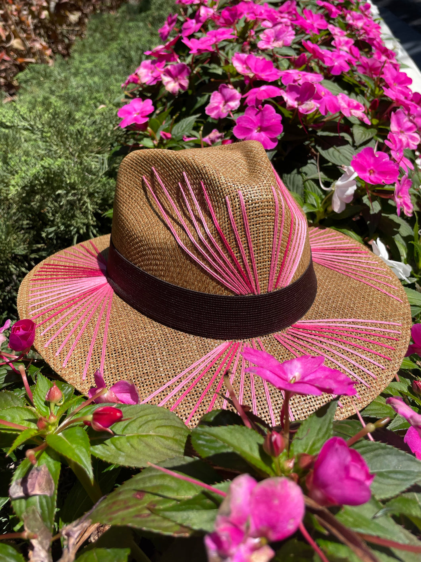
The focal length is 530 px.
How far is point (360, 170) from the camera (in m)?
0.653
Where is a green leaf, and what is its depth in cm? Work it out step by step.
Position in the image: (146, 502)
Edge pixels: (89, 515), (199, 491)
Span in the image = √((199 - 89)² + (515 - 491)²) = 113 px
Actual span ≈ 6.6 cm
Distance from the camera = focal length · actual span / span in the image = 530 · 6.6 / 113 = 31.0 cm
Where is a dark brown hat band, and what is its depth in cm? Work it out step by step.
Position in the image: (208, 304)
Edge pixels: (114, 289), (302, 314)
Span in the image = √((302 - 114)² + (314 - 289)²) = 190 px
Actual span ≈ 17.3 cm
Distance from the camera = focal length · actual span / span in the image = 530 · 17.3 / 190 = 48.3 cm
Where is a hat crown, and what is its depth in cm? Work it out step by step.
Position in the image: (209, 220)
Edge pixels: (116, 191), (309, 249)
Span in the image = √((309 - 116)² + (249 - 191)²) = 202 px
Actual span ≈ 18.0 cm
Distance from the camera = focal length · actual span / span in the image = 530 · 18.0 / 202 = 47.2 cm
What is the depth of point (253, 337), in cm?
47.9
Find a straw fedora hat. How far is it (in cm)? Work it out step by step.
Position in the image: (214, 290)
Edge pixels: (29, 273), (408, 307)
Span in the image = √((408 - 29)² + (307 - 273)²) = 381 px
Actual span ≈ 34.7 cm
Distance from the camera = focal length · actual span / span in the image = 530 · 34.7 / 381 = 48.3 cm
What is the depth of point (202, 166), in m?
0.468
